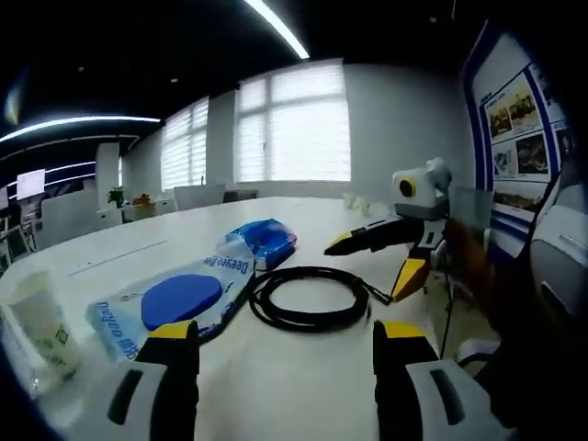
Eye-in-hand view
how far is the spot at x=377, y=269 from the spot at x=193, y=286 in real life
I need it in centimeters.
I get 26.7 centimeters.
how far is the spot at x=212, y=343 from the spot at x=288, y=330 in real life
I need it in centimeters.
I get 7.1 centimeters.
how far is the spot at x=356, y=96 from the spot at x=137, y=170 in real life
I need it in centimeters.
I get 574.9 centimeters.
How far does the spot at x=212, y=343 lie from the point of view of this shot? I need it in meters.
0.143 meters, roughly.
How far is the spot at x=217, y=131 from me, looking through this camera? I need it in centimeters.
Looks like 273.6 centimeters.
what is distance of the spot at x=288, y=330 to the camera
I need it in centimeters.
Its depth is about 16.6 centimeters.
